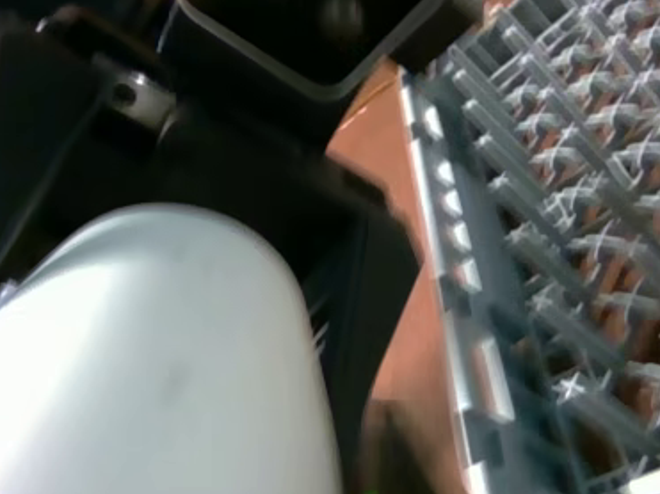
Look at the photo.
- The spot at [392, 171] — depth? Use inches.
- 27.4 in
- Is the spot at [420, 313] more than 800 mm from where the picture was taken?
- nope
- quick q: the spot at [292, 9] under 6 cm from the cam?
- nope
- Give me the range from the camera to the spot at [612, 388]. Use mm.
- 333 mm
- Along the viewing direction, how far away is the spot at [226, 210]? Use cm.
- 13.9 cm
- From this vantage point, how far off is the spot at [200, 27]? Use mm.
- 126 mm
